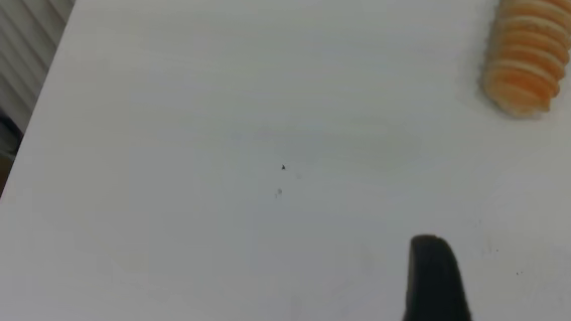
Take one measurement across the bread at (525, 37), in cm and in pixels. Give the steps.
Physical size ≈ 6.3 cm
Edges: (492, 30), (570, 47)
Size in pixels = sqrt((570 - 492)^2 + (47 - 30)^2) = 80 px
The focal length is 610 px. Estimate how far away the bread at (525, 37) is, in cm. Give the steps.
Distance = focal length * physical size / size in pixels = 610 * 6.3 / 80 = 48.0 cm
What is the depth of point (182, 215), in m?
0.477
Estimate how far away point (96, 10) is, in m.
0.562
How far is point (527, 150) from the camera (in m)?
0.497
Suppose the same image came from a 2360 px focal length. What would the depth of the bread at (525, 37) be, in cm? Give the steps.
Distance = focal length * physical size / size in pixels = 2360 * 6.3 / 80 = 185.8 cm
